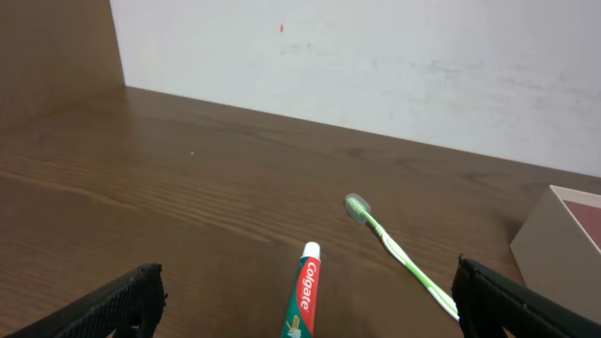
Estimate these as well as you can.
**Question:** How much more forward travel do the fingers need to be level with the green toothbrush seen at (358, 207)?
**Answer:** The green toothbrush seen at (358, 207) is 23.9 centimeters ahead.

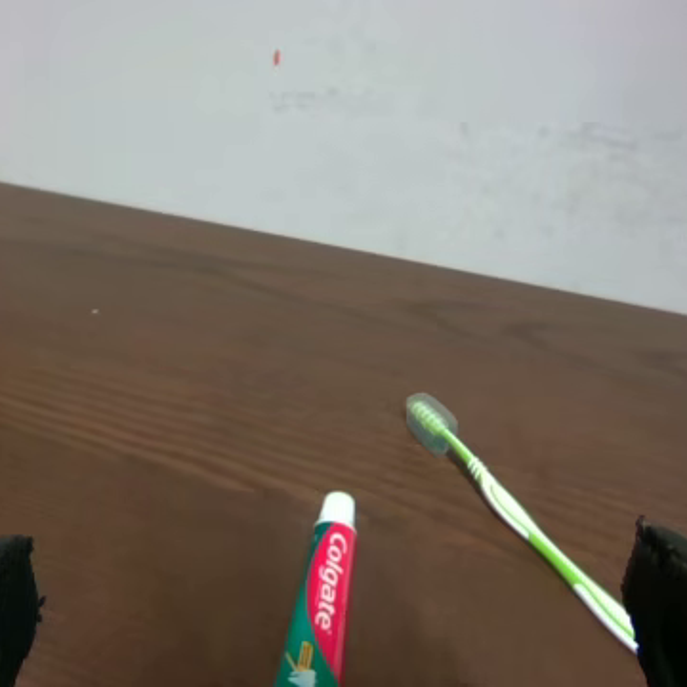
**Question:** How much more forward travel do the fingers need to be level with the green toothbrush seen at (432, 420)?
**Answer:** The green toothbrush seen at (432, 420) is 23.9 centimeters ahead.

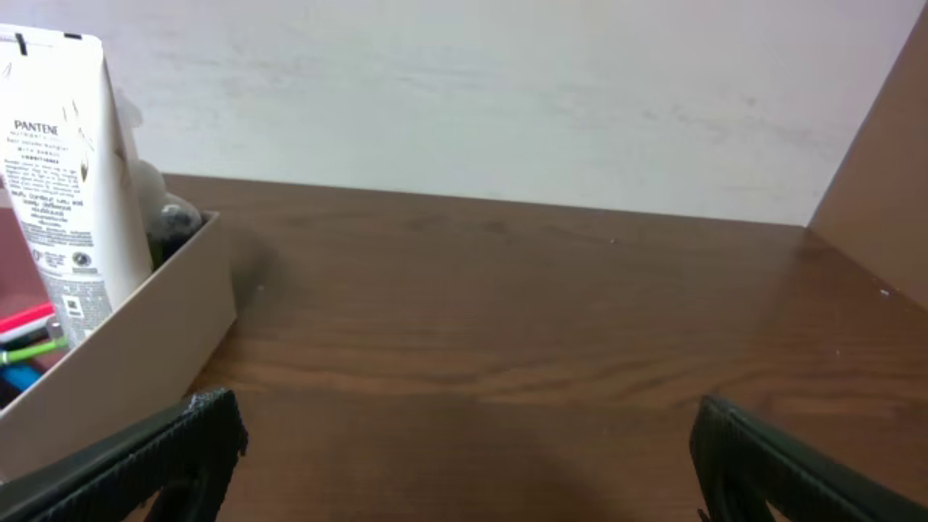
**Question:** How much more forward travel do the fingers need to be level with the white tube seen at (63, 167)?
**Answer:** The white tube seen at (63, 167) is 13.8 centimeters ahead.

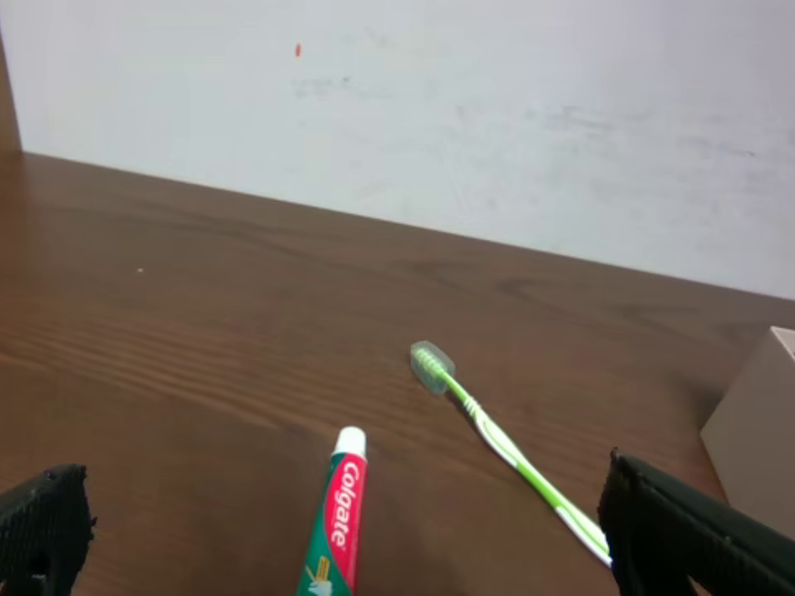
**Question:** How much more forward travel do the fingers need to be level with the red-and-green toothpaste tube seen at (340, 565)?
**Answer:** The red-and-green toothpaste tube seen at (340, 565) is 9.1 centimeters ahead.

